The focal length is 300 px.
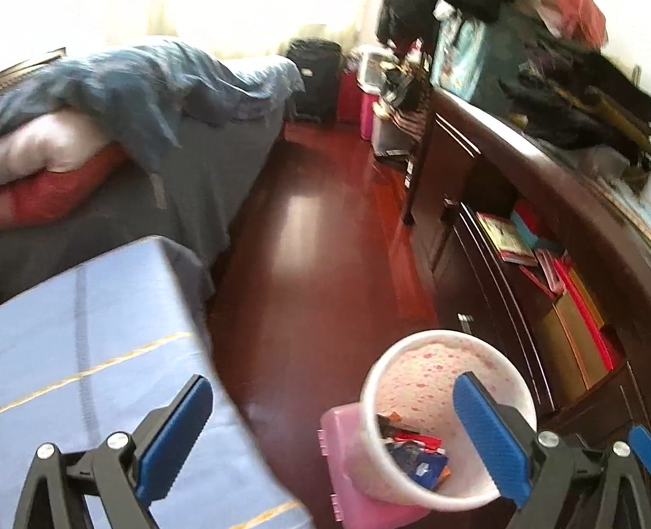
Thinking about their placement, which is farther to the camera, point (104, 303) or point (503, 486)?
point (104, 303)

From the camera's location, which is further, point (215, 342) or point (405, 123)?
point (405, 123)

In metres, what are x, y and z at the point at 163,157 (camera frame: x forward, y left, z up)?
(0.362, 0.227, 0.154)

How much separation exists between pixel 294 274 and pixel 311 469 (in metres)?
0.631

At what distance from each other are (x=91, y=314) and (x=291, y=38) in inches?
109.34

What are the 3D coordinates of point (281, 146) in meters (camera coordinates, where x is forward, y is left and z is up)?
(1.875, 0.295, 0.784)

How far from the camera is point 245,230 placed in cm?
117.4

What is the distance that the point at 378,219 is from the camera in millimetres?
1345

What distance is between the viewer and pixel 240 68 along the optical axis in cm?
82.4

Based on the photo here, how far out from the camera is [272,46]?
2.155m

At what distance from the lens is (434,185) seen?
979 millimetres

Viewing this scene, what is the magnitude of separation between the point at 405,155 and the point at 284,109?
2.558 ft

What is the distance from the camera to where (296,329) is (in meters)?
0.858

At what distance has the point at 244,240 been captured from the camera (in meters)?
1.125

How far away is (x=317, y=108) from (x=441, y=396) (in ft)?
7.877

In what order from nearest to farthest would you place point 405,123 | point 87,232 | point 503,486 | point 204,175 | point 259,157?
point 503,486
point 87,232
point 204,175
point 259,157
point 405,123

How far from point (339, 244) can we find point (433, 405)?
2.635 feet

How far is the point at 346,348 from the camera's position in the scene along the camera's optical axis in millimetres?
827

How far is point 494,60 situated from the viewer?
1.856 feet

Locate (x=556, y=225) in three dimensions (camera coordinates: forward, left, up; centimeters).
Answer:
(39.1, -38.1, 7.5)

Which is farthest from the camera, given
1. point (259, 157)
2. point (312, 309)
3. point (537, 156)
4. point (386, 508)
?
point (259, 157)

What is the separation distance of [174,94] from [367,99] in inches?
74.97

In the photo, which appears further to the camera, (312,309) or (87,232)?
(312,309)
